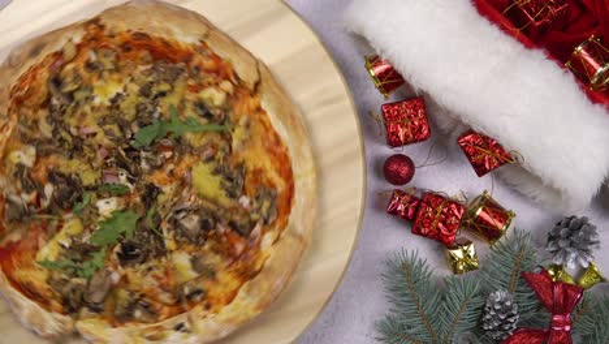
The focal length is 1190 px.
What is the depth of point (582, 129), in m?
1.021
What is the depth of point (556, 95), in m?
1.017
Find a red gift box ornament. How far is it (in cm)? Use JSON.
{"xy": [483, 153], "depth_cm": 109.1}
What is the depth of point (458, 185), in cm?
116.2
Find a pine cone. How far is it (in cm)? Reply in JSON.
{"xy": [573, 241], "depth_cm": 110.1}
